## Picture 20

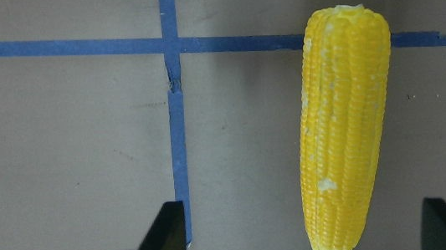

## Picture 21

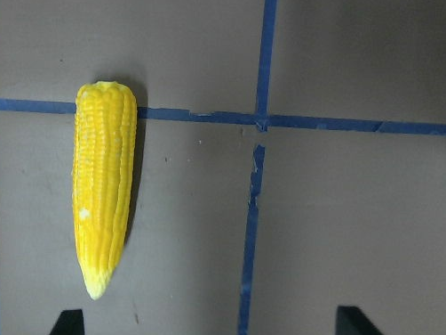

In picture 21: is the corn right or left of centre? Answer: Left.
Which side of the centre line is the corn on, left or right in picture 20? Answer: Right.
